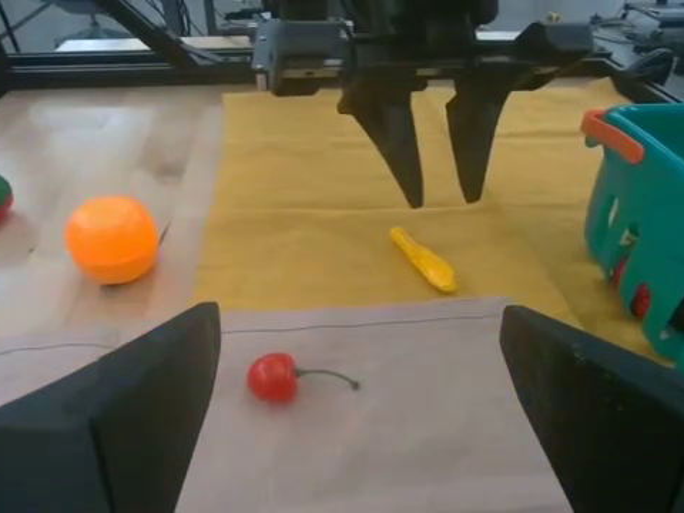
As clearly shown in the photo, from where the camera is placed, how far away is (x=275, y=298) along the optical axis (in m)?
0.28

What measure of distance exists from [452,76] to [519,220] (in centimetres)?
12.0

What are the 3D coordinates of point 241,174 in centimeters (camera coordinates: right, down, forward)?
(-8.4, -6.8, 38.3)

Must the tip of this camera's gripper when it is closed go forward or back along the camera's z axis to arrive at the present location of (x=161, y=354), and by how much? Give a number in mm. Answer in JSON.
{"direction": "back", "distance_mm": 34}

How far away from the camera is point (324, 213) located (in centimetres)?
34.6

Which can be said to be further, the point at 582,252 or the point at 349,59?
the point at 582,252

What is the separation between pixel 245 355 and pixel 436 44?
203mm

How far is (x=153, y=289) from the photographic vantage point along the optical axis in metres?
0.28

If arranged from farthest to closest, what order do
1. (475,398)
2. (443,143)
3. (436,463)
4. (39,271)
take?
(443,143), (39,271), (475,398), (436,463)

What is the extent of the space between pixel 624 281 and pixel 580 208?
10.6cm

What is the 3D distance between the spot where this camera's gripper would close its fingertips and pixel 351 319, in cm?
16.0

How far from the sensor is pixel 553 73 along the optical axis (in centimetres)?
29.4

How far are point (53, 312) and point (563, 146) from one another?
1.415 ft

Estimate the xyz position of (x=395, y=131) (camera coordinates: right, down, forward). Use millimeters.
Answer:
(30, -72, 268)

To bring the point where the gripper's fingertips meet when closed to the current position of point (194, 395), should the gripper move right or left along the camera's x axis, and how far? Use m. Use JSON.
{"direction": "left", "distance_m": 0.034}

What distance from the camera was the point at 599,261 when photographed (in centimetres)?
30.1

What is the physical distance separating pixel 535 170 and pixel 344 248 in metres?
0.20

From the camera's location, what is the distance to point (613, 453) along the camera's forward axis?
0.08 meters

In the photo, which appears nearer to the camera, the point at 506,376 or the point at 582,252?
the point at 506,376

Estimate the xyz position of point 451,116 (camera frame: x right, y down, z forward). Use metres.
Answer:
(0.070, -0.090, 0.301)

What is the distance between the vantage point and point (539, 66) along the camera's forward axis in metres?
0.28

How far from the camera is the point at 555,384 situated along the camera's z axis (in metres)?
0.09

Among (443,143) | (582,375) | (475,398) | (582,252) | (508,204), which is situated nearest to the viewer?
(582,375)

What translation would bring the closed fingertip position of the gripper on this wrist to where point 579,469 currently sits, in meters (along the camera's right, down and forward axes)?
(0.037, 0.020, -0.026)

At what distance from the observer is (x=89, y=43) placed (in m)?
0.59

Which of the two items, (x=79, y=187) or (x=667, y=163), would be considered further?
(x=79, y=187)

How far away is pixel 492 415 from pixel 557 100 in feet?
1.33
